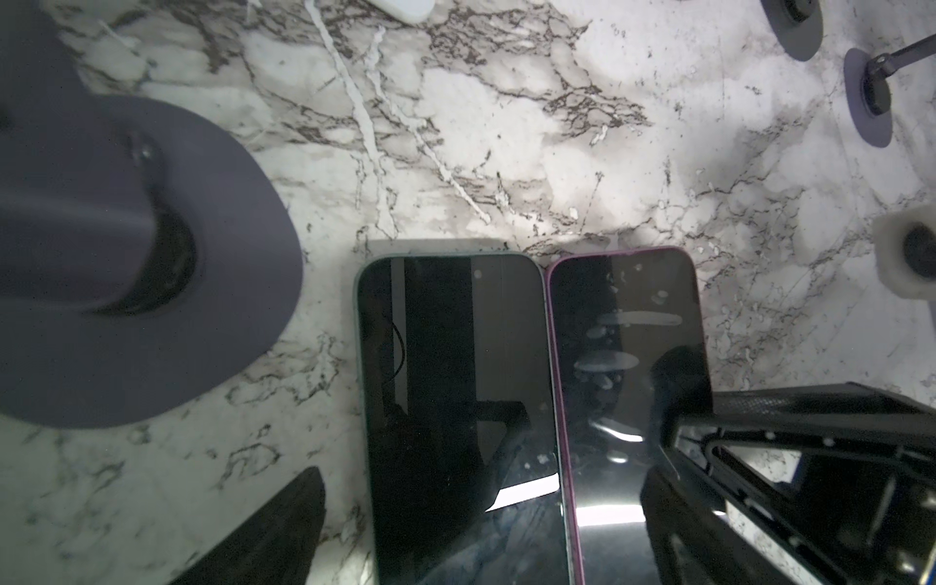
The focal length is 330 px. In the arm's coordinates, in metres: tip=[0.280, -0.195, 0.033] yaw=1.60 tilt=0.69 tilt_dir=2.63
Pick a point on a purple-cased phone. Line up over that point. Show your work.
Purple-cased phone: at (625, 313)
Spot straight below the gripper: (456, 465)
Gap right in the image: about 0.077 m
Gap up in the image: about 0.051 m
Image right, in the arm's axes = (cos(yaw), sin(yaw)) = (cos(1.60), sin(1.60)) = (-0.029, 1.000)
Image up, in the arm's axes = (-sin(yaw), cos(yaw)) = (-1.000, -0.029)
Move = gap right * image right + gap up * image up = 0.077 * (-0.029, 1.000) + 0.051 * (-1.000, -0.029) = (-0.053, 0.076) m
Target = tip + move = (0.280, -0.195) + (-0.053, 0.076) = (0.227, -0.119) m
Distance to move = sqrt((-0.053)^2 + 0.076^2) = 0.093 m
Lined up already (within 0.02 m)? 0.093 >= 0.02, so no
